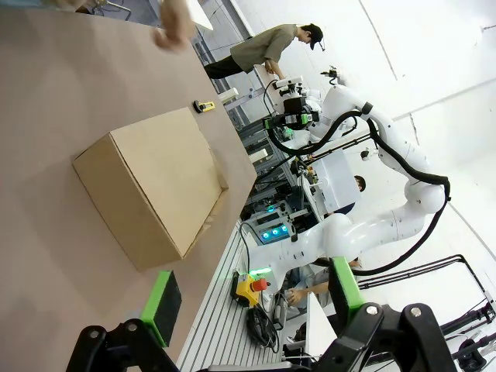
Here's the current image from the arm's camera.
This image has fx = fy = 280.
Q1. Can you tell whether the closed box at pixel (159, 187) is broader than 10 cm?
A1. Yes.

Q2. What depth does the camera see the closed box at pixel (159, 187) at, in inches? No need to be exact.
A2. Around 14 in.

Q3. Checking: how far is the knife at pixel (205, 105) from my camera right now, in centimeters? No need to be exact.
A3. Around 79 cm.

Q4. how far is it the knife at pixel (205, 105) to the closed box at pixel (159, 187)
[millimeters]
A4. Around 506 mm.

